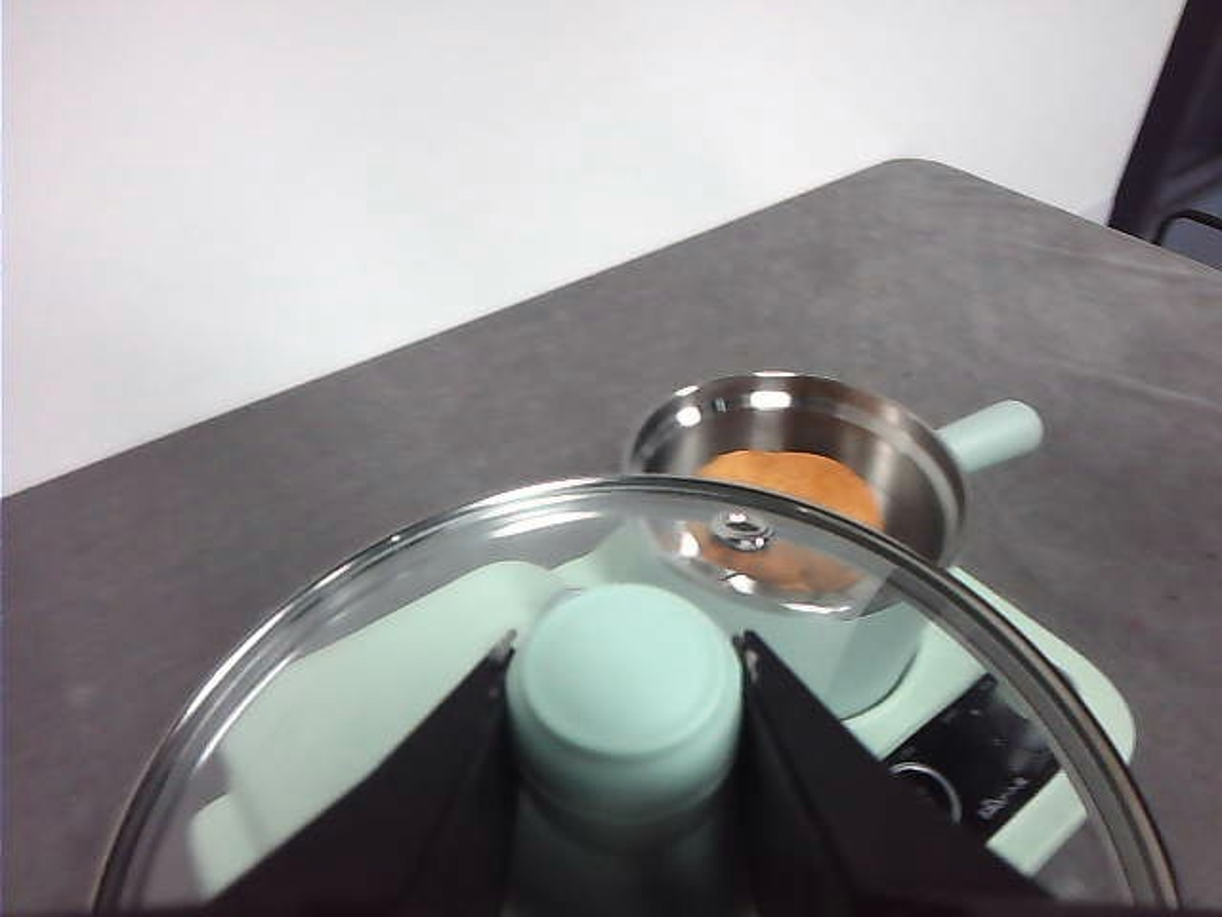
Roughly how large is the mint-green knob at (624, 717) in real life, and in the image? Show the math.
Physical size ≈ 3.1 cm
Opposite edges: (624, 585), (624, 826)
Size in the image = 826 - 585 = 241 px
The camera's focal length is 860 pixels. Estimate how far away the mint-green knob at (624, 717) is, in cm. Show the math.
Distance from the camera = focal length * physical size / size in the image = 860 * 3.1 / 241 = 11.1 cm
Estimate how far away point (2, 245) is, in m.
0.517
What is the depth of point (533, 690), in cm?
10.7
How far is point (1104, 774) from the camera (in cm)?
13.8
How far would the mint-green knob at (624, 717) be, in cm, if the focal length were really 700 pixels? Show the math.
Distance from the camera = focal length * physical size / size in the image = 700 * 3.1 / 241 = 9.0 cm
